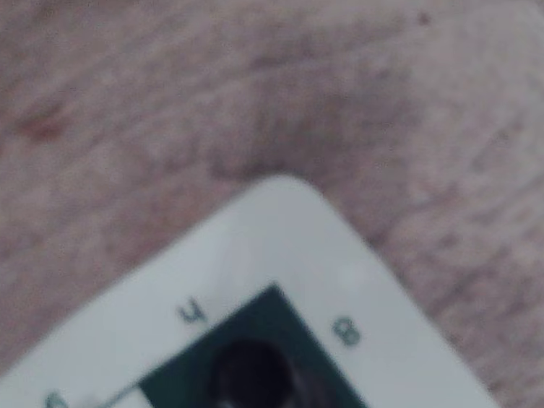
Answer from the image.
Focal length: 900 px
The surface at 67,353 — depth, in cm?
The camera is separated from the surface at 67,353 by 19.7 centimetres.
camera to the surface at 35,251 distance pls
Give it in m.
The z-distance from the camera to the surface at 35,251 is 0.211 metres.
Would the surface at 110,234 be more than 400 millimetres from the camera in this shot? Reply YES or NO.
NO
